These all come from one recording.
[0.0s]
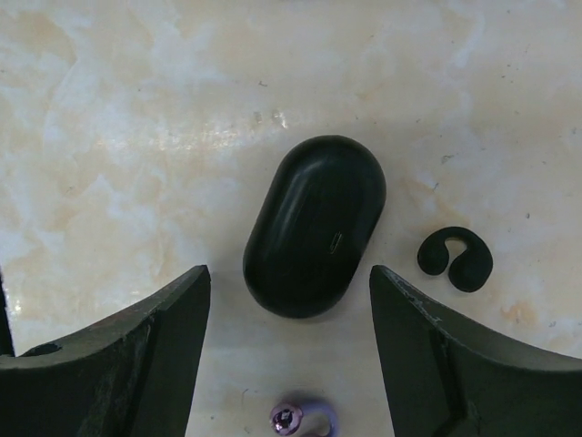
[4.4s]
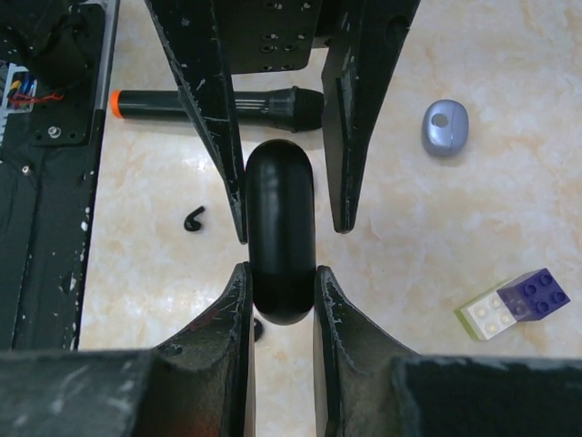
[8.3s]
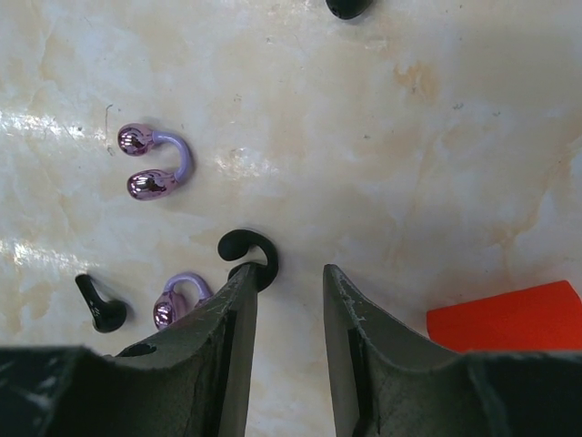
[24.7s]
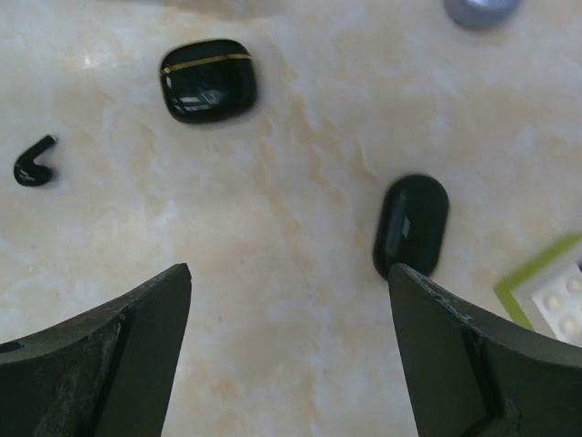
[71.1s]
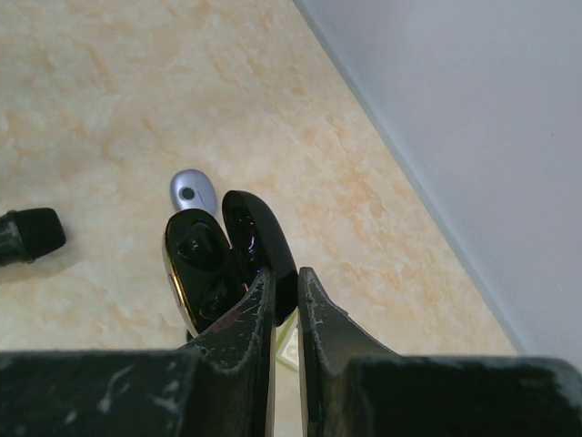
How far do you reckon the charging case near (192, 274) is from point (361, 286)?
about 15.1 in
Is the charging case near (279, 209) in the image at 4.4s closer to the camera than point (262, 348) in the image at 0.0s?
yes
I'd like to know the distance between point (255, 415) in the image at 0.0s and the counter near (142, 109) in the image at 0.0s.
about 5.2 in
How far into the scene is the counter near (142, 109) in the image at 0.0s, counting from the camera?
about 5.8 in
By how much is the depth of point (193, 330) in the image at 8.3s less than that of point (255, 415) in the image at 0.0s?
3.1 in
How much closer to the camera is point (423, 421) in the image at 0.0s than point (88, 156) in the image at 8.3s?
3.2 in
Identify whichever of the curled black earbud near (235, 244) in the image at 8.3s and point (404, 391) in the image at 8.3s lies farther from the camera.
the curled black earbud near (235, 244) in the image at 8.3s
